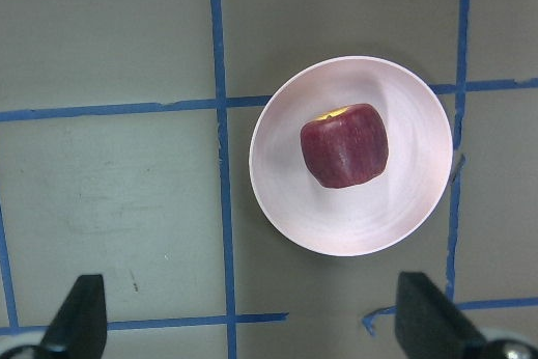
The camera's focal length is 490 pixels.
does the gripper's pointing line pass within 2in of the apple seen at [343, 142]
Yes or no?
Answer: No
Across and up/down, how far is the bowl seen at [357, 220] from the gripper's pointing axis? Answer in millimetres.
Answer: Right by 129mm, down by 87mm
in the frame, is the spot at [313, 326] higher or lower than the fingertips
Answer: Lower
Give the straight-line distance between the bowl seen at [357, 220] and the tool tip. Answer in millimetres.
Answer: 372mm
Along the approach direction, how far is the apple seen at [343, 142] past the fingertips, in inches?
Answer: 10.2in
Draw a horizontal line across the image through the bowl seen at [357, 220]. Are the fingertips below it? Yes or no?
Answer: Yes
